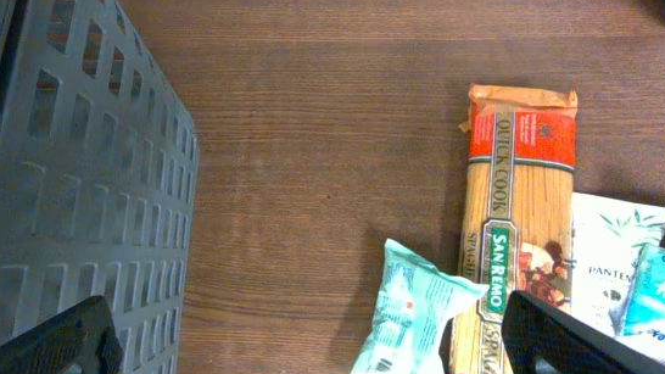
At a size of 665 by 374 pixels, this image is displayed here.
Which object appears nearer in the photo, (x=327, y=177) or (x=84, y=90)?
(x=84, y=90)

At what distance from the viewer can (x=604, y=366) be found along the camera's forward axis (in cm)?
6.7

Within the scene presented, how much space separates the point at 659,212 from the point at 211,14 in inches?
17.91

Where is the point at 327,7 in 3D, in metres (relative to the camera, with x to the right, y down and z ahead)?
(-0.006, -0.188, 0.409)

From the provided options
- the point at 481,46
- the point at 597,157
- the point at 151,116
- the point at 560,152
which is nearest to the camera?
the point at 151,116

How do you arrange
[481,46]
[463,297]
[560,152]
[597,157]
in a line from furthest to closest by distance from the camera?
1. [481,46]
2. [597,157]
3. [560,152]
4. [463,297]

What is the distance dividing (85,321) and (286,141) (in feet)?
1.011

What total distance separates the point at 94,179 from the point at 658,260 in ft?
1.272

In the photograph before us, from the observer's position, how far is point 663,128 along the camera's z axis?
1.227 feet

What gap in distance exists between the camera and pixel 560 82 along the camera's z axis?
1.265 ft

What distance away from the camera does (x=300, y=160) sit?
1.247 feet

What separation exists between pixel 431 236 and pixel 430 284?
0.193ft

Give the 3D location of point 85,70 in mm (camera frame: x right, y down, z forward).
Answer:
(-116, -55, 177)

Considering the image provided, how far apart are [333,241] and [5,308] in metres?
0.264

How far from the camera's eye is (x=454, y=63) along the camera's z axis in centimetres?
39.3

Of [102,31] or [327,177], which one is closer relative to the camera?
[102,31]

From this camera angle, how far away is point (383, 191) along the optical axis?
37.2cm

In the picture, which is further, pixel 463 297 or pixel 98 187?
pixel 463 297

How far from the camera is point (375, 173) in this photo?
375 millimetres

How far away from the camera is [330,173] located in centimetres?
37.7

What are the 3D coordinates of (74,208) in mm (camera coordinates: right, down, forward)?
(-113, 10, 166)

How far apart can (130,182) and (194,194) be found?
0.148 metres

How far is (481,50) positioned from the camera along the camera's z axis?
0.394 m
